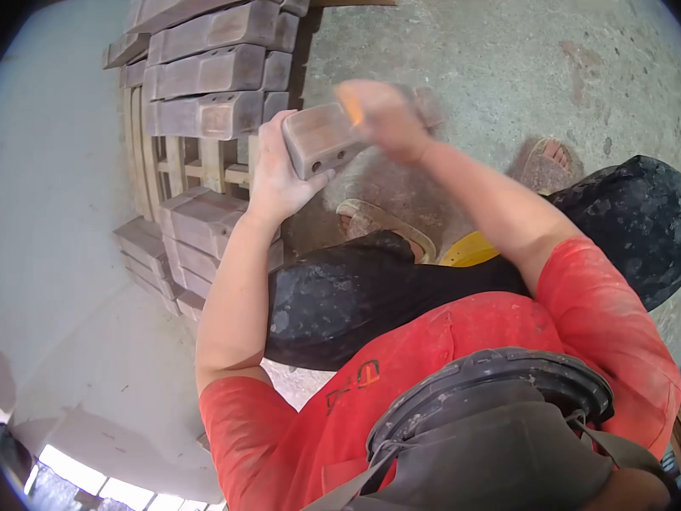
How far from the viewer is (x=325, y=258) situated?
15.43 inches

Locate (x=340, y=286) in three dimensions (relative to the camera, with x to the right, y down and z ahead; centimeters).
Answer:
(0.0, 4.1, 34.6)

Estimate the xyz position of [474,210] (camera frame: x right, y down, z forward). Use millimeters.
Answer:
(169, -57, 296)

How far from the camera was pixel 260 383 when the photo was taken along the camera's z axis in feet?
0.83

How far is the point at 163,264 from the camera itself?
672 mm

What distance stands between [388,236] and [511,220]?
0.29 m

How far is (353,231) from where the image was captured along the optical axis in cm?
59.2

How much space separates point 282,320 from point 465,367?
26.3cm

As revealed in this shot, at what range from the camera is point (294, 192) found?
0.954 ft

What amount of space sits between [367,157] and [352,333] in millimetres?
386

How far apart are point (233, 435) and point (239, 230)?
224mm

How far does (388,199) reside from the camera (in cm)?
58.2

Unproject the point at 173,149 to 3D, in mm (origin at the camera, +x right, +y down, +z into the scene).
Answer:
(-502, -315, 620)

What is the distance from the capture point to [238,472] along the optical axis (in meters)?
0.15

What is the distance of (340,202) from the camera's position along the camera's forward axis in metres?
0.63

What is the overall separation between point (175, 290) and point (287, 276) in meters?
0.59

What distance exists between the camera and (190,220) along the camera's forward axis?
49.5cm
